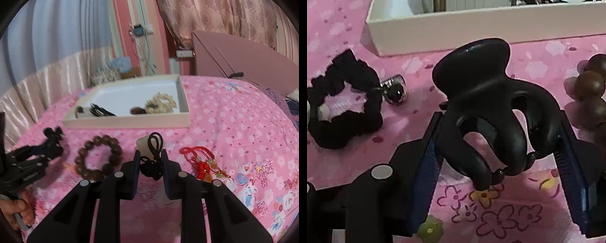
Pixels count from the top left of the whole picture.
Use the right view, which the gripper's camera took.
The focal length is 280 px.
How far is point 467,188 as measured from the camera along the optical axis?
14.3 centimetres

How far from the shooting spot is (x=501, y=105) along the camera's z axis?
0.115m

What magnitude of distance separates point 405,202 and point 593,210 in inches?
2.06

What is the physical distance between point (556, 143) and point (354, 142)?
0.383 feet

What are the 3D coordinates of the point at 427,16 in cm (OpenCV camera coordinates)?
(-2.0, -6.8, 17.8)

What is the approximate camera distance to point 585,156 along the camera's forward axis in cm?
8.8

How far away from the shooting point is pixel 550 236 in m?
0.123

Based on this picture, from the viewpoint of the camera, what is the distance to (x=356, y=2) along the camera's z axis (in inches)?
10.06

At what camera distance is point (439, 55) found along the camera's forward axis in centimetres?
20.0

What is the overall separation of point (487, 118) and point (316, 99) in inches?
5.02

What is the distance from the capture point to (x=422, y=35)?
0.191 m

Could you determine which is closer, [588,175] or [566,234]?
[588,175]

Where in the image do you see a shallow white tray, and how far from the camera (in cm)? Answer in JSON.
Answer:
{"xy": [544, 28], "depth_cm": 19.0}

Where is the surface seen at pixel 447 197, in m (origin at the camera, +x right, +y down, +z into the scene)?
(-0.005, 0.039, 0.141)

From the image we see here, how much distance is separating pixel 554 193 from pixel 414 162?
77mm

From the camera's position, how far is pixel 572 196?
0.084 metres

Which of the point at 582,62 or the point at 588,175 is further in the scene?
the point at 582,62

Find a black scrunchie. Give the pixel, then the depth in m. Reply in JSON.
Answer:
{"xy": [344, 101], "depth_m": 0.185}

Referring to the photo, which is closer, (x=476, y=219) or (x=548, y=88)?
(x=476, y=219)
